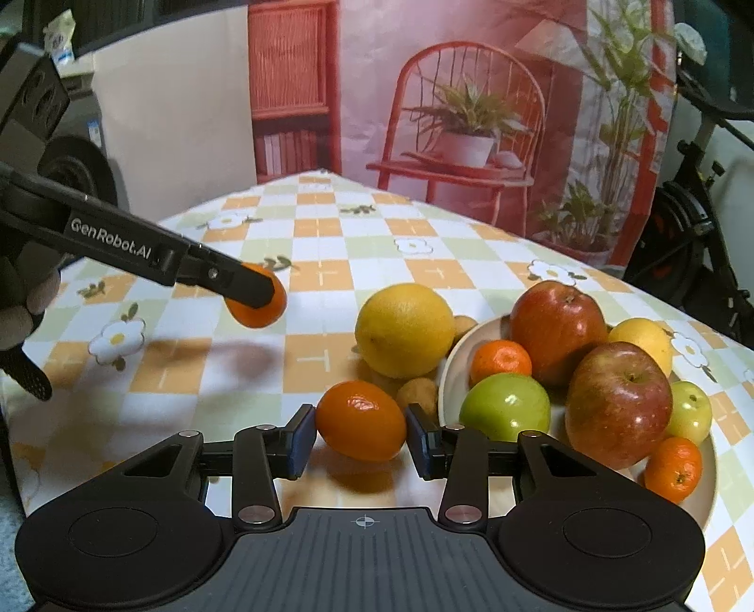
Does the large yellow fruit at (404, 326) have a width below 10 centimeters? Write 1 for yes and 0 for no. 1
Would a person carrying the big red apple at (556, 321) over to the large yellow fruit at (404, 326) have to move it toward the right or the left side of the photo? left
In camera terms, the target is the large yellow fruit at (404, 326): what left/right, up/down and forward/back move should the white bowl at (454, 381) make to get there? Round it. left: 3 centimeters, then up: 3 centimeters, then back: 0 centimeters
